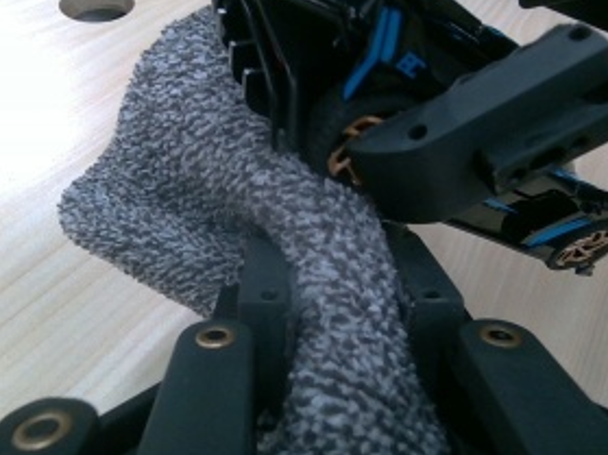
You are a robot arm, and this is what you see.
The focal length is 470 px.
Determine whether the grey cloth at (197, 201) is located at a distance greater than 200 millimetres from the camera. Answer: No
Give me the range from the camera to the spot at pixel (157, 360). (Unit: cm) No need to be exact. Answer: Looks like 18 centimetres.
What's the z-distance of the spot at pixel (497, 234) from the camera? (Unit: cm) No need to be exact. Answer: It's 12 centimetres away.
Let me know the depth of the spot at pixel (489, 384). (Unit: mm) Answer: That's 60 millimetres.
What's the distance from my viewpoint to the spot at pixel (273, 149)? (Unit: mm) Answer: Roughly 90 millimetres from the viewpoint.
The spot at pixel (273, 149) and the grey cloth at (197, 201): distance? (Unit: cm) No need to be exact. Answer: The distance is about 2 centimetres.
